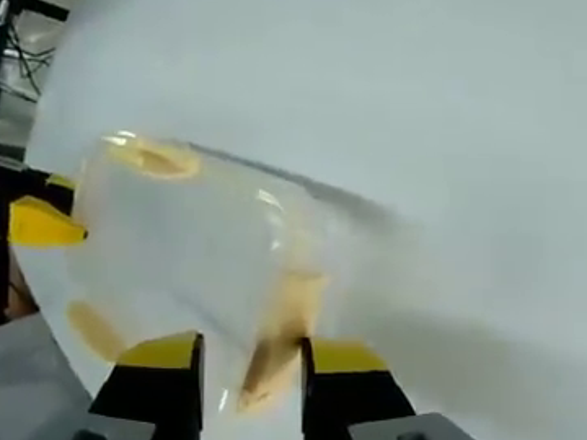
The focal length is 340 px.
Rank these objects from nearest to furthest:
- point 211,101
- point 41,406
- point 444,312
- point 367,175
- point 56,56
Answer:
point 444,312
point 367,175
point 211,101
point 41,406
point 56,56

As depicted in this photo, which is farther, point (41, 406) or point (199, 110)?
point (41, 406)

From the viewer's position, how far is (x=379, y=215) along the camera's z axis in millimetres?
170

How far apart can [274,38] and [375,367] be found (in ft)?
0.678

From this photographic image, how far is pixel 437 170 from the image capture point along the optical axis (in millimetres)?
155

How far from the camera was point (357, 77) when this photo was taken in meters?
0.178

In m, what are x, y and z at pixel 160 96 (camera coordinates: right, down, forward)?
(-0.116, -0.109, 0.276)

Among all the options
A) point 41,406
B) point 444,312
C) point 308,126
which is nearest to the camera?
point 444,312

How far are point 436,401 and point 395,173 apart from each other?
0.117 m

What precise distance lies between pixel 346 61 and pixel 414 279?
0.408 feet

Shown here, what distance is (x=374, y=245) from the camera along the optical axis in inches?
6.72

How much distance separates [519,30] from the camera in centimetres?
12.8

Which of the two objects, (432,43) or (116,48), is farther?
(116,48)

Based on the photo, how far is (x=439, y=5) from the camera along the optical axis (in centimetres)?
15.1

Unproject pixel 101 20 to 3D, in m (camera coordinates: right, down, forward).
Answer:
(-0.277, -0.294, 0.389)

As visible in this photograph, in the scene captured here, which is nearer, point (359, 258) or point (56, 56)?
point (359, 258)

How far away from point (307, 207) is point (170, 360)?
120 millimetres

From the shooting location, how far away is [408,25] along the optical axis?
6.37 inches

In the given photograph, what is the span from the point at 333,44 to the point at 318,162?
2.86 inches

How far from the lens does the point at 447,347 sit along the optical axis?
146 mm

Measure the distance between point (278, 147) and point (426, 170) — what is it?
0.090 metres

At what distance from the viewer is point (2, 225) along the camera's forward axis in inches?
5.93

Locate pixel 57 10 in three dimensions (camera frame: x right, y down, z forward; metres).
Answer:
(-0.587, -0.529, 0.604)
